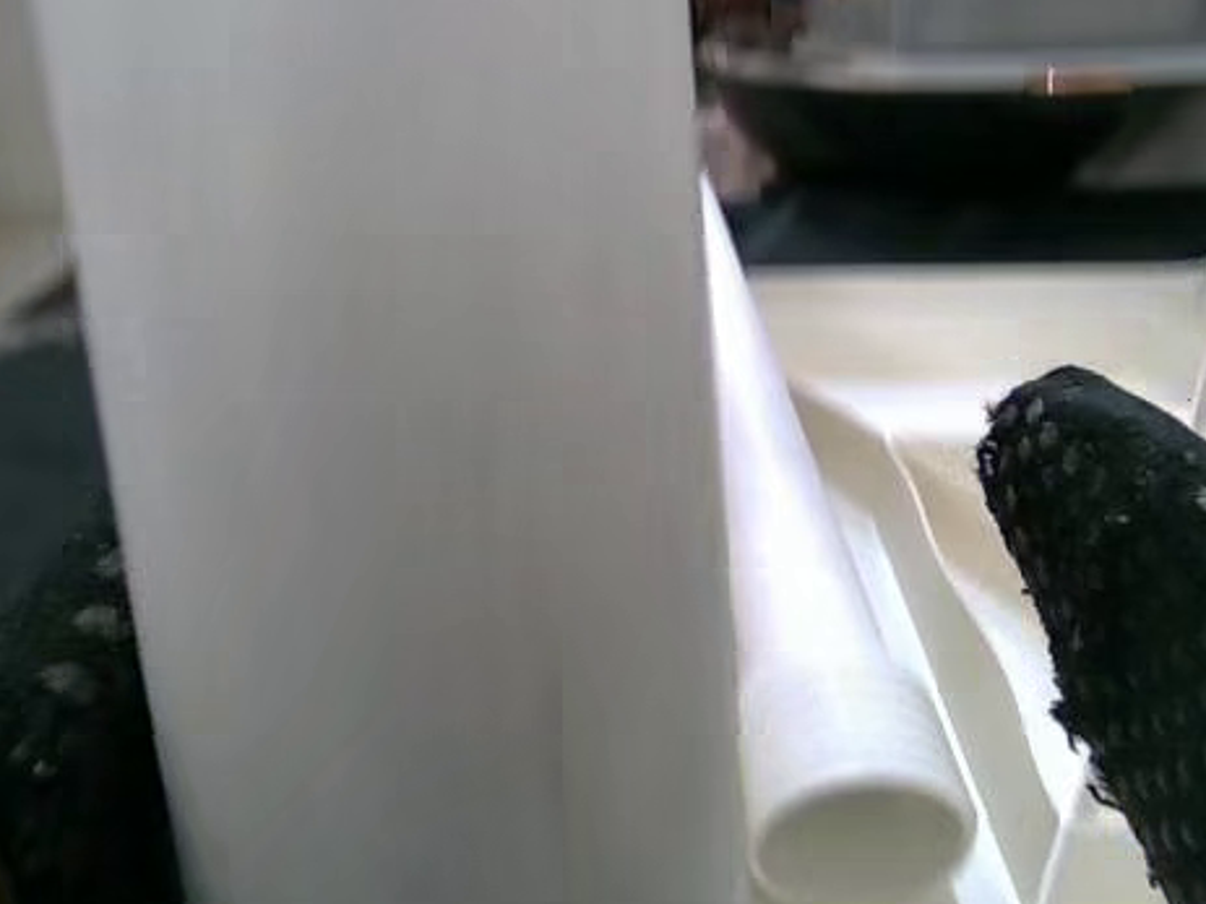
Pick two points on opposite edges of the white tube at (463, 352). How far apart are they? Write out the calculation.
Physical size ≈ 3.5 cm
Endpoints: (100, 378), (703, 335)
Size in pixels = √((703 − 100)² + (378 − 335)²) = 605 px
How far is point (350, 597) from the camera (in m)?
0.057
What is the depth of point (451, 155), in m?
0.055
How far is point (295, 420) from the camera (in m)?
0.056
